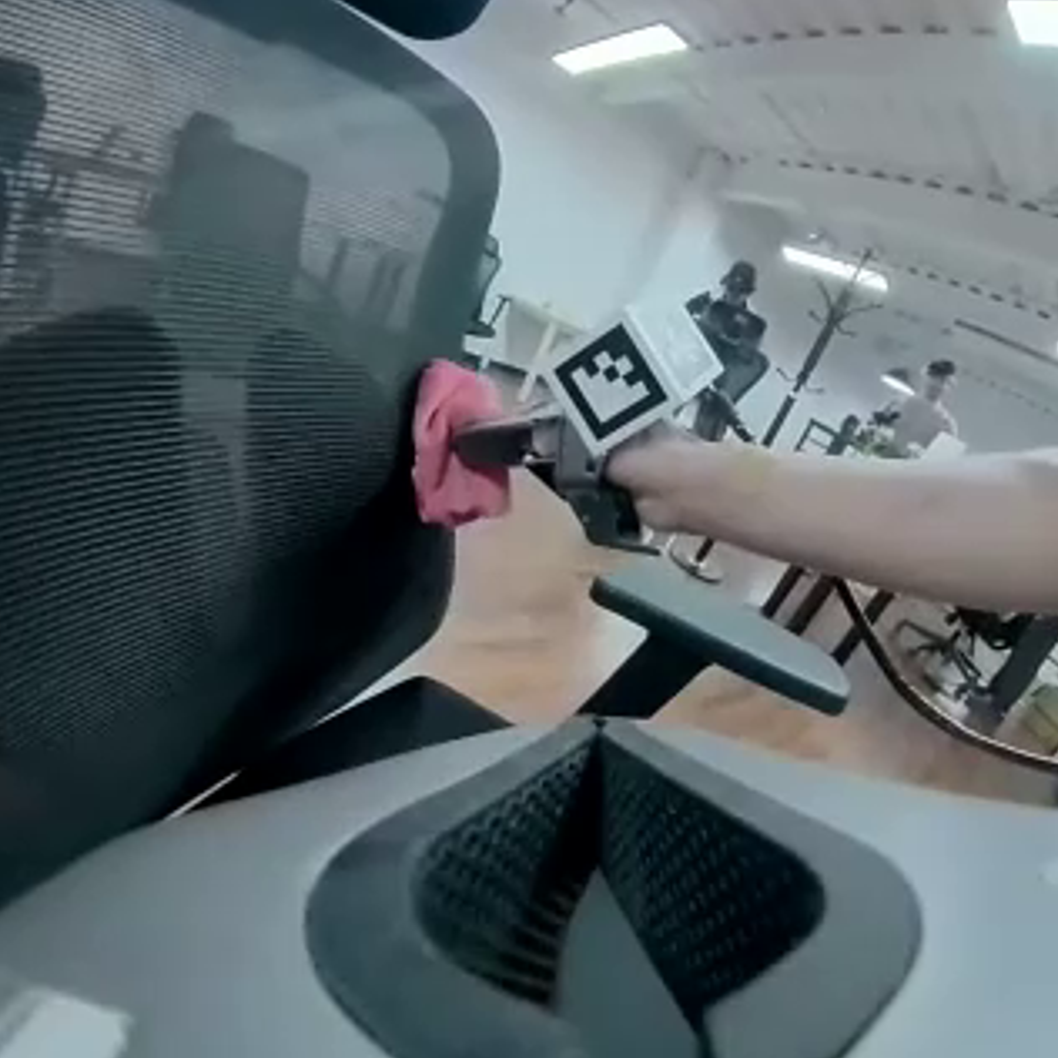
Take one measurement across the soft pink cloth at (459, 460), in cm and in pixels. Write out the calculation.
Actual size: about 12.3 cm
Opposite edges: (452, 361), (464, 525)
Apparent size = sqrt((464 - 452)^2 + (525 - 361)^2) = 164 px
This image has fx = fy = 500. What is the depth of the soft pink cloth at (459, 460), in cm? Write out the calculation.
Depth = focal length * actual size / apparent size = 500 * 12.3 / 164 = 37.5 cm
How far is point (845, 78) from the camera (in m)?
2.062
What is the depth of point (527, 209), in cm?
354.1
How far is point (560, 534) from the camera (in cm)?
204.3
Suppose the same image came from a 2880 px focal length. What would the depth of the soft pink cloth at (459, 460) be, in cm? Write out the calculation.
Depth = focal length * actual size / apparent size = 2880 * 12.3 / 164 = 216.0 cm
